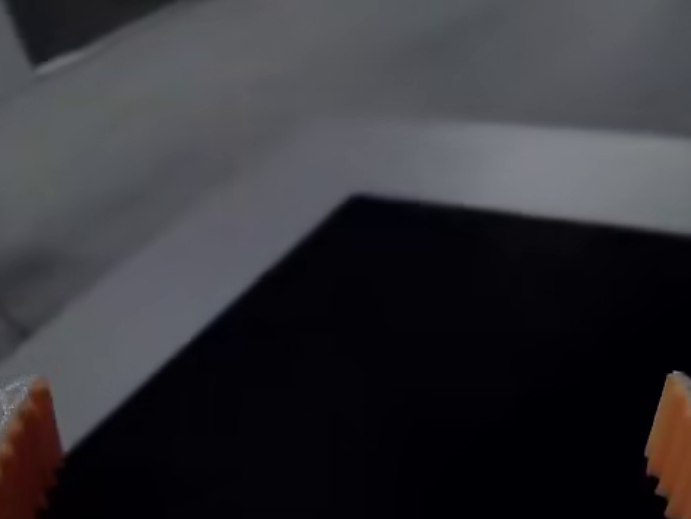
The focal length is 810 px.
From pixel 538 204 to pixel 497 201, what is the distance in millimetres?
58

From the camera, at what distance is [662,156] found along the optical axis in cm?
104.3

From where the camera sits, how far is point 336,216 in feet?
3.599

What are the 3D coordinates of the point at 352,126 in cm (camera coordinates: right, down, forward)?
(1.2, -23.7, 141.5)

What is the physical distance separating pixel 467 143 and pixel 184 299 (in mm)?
508

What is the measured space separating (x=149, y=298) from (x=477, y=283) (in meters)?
0.428

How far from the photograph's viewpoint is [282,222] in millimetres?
1131

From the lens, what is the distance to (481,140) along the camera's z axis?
122.7cm

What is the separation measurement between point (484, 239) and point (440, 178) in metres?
0.214

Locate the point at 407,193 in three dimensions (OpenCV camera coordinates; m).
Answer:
(0.086, -0.092, 1.118)

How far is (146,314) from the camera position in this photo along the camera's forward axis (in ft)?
3.228

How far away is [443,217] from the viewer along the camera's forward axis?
1.021 metres

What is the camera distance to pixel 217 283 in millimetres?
1013

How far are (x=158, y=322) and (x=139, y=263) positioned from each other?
0.193 m

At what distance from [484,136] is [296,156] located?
1.048 feet

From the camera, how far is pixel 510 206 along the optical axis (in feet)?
3.320

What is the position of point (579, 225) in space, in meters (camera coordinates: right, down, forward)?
(0.277, -0.041, 0.920)

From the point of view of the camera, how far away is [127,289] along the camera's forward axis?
41.76 inches
